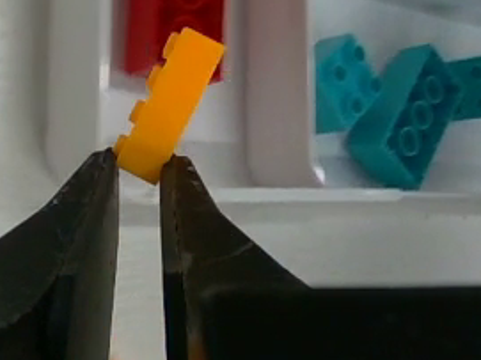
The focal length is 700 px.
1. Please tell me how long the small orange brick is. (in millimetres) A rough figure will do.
32
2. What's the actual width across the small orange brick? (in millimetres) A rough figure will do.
10
